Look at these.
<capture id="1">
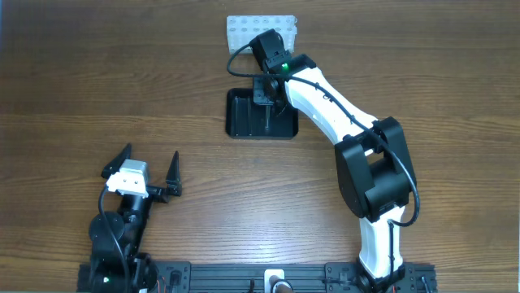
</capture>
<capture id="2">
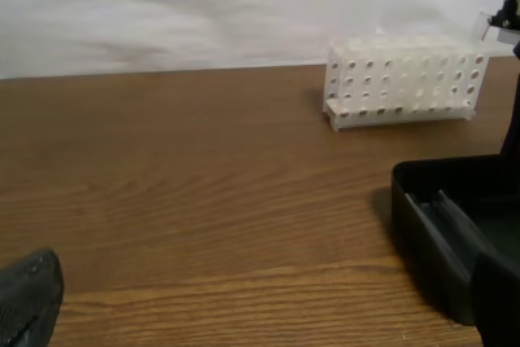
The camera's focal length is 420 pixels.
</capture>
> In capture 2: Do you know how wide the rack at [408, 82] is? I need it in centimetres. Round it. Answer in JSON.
{"answer_cm": 10}
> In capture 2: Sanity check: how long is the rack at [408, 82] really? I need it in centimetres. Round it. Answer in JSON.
{"answer_cm": 19}
